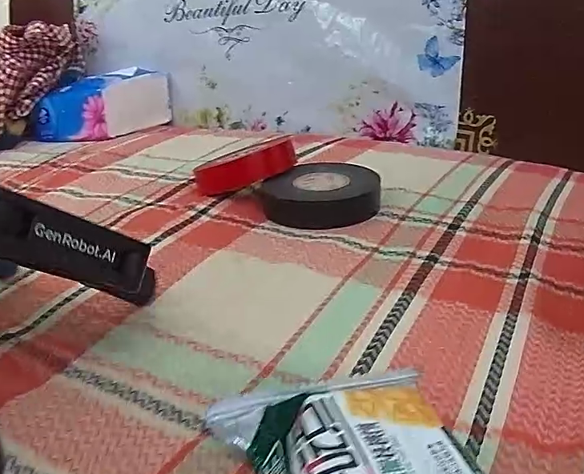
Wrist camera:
**Question:** Between the point at <357, 222> and the point at <196, 26>, which is at greater depth?
**Answer:** The point at <196, 26>.

**Question:** distance from camera to the point at <190, 70>, in centimeters?
**Answer:** About 60.7 centimetres.

**Question:** Guess how far the point at <140, 95> is from the lens. Use centimeters.
**Answer:** About 59.4 centimetres.

**Question:** What's the depth of the point at <573, 12> in this frame, in centimeters?
**Answer:** About 41.7 centimetres.

